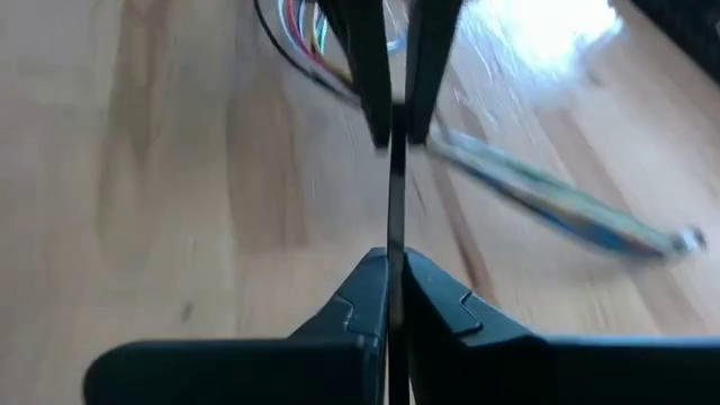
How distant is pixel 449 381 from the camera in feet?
0.197

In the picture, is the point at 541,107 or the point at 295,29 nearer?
the point at 295,29

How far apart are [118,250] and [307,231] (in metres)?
0.060

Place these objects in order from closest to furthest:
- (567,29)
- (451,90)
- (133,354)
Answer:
1. (133,354)
2. (451,90)
3. (567,29)

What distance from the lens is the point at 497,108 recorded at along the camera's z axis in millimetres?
196

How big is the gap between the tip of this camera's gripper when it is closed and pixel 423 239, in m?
0.040

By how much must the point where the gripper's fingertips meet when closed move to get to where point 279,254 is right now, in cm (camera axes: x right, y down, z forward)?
(-3.8, -0.1, 1.7)

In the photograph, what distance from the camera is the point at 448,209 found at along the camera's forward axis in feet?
0.510

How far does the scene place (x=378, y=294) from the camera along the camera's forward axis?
7.2 centimetres

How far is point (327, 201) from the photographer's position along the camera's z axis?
0.462ft

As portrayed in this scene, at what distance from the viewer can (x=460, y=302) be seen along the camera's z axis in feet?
0.228

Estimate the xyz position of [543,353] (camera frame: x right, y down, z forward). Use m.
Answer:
(0.018, 0.014, 0.035)

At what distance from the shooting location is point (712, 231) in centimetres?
19.4

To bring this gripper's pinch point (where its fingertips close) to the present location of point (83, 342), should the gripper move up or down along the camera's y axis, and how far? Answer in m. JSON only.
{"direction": "down", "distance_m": 0.020}

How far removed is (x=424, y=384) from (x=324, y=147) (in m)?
0.103

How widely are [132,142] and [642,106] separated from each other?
29.2 centimetres

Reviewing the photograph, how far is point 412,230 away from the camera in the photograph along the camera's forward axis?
14.6cm

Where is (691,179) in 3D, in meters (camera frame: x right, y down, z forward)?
(0.196, -0.014, 0.212)

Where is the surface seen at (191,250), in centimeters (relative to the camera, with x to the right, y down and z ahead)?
(-5.5, 1.6, 11.9)

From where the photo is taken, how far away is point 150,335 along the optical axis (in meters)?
0.104

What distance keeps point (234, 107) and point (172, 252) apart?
2.60 inches

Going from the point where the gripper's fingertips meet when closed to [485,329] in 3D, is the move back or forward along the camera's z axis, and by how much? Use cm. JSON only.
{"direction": "back", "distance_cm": 5.0}

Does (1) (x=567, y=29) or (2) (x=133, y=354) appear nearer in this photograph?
(2) (x=133, y=354)

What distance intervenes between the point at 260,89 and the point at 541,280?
0.145 m

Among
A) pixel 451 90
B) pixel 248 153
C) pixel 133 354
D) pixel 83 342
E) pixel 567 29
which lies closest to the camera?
pixel 133 354

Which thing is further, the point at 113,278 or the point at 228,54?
the point at 228,54

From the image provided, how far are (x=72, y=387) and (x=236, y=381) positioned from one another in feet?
0.305
